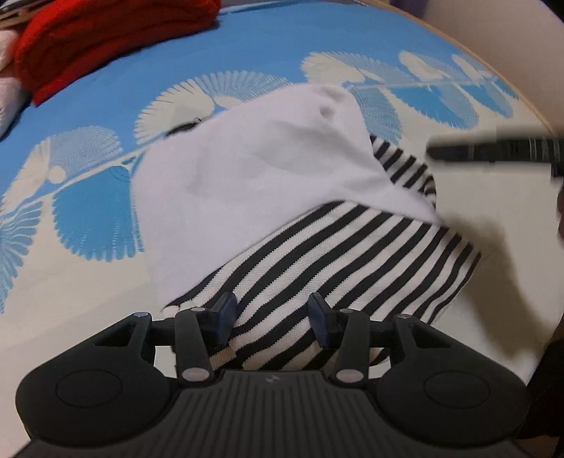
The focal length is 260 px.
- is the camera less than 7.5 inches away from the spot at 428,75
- no
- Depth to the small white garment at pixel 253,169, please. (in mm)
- 184 millimeters
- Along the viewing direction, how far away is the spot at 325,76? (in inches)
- 16.1 inches
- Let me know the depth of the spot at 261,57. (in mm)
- 444 millimeters
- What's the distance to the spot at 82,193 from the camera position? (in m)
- 0.270 meters
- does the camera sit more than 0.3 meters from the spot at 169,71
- yes
